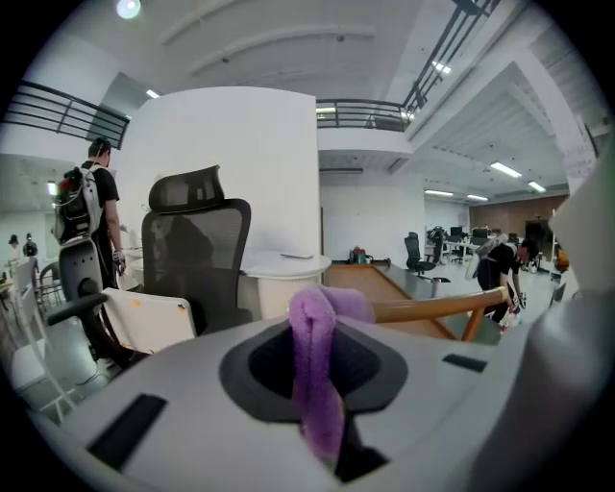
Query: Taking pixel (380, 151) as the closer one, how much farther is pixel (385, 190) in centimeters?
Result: 115
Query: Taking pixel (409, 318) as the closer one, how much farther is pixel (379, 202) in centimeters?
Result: 315
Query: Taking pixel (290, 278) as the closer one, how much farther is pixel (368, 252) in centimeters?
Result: 302
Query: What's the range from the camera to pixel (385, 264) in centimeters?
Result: 327
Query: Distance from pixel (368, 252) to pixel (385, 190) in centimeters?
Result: 163
